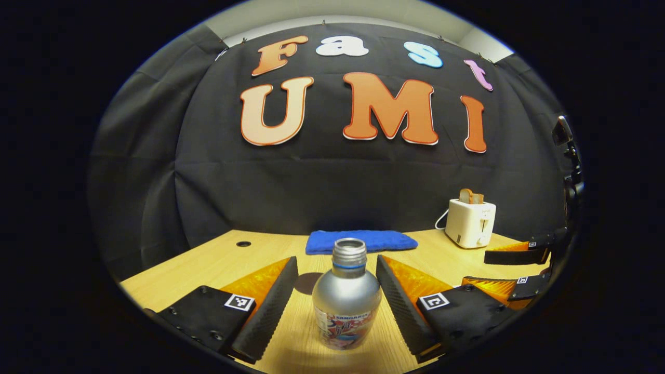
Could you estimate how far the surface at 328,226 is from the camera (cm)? 56.1 centimeters
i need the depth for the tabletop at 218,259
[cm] 33.6 centimeters
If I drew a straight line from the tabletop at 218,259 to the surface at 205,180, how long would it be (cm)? 36.9 centimeters
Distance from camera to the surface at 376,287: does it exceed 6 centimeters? yes
